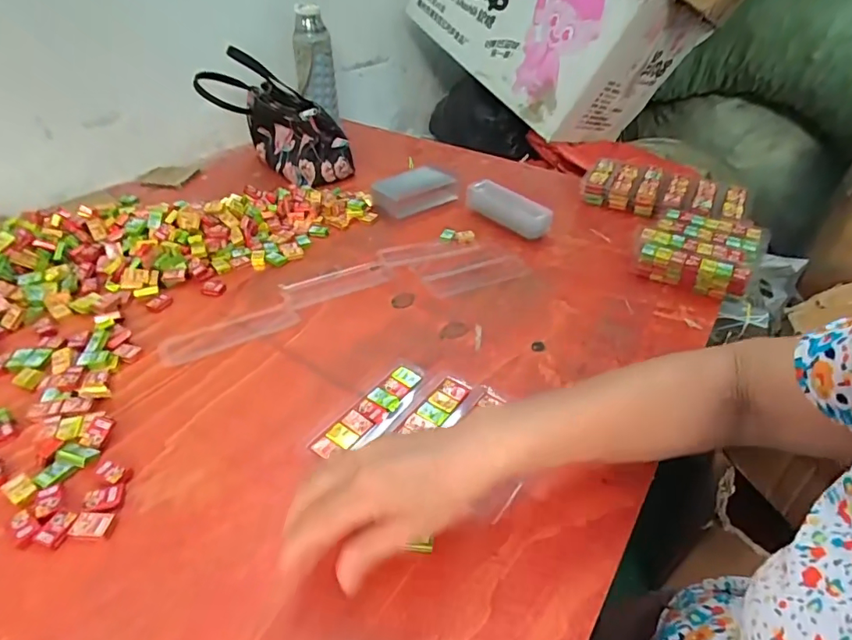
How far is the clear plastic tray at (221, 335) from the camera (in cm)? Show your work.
Edge pixels: (159, 356), (297, 313)
True span ≈ 15.6 cm
Span in pixels = √((297 - 159)² + (356 - 313)²) = 145 px
Focal length ≈ 470 px
Depth = focal length · true span / span in pixels = 470 · 15.6 / 145 = 50.6 cm
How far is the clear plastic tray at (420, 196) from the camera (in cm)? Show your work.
Edge pixels: (375, 204), (455, 177)
True span ≈ 13.3 cm
Span in pixels = √((455 - 375)² + (204 - 177)²) = 84 px
Depth = focal length · true span / span in pixels = 470 · 13.3 / 84 = 74.4 cm
